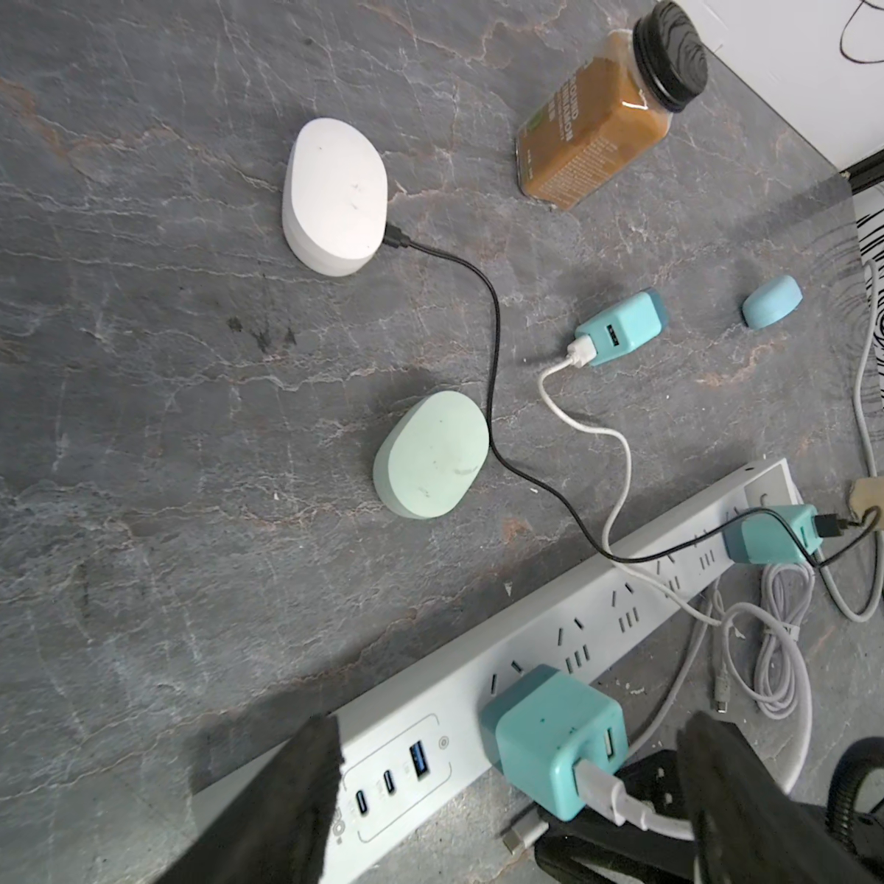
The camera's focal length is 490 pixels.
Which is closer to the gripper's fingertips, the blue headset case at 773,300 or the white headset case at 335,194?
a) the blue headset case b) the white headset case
b) the white headset case

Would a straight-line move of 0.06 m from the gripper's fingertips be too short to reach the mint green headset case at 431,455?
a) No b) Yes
b) Yes

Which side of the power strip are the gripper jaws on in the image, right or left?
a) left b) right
a) left

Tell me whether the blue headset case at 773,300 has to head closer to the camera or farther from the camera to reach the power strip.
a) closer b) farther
a) closer

